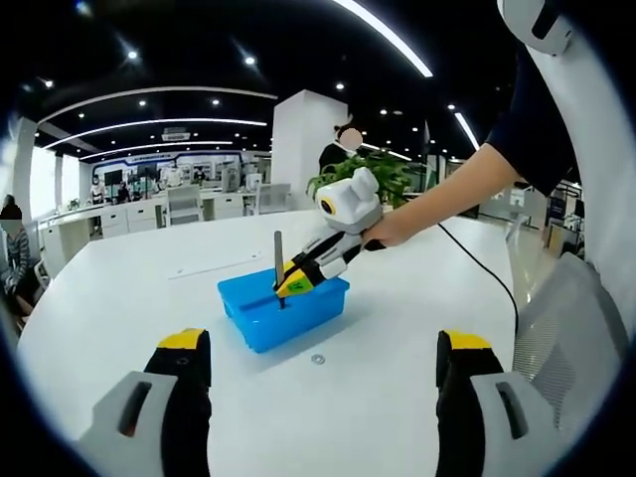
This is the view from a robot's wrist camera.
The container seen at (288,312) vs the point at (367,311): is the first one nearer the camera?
yes
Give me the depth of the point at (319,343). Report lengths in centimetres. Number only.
24.7
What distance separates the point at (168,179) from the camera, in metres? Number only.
4.040
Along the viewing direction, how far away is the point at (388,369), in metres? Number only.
0.201
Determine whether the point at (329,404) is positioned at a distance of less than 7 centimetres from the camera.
no
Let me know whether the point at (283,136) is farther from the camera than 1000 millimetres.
yes
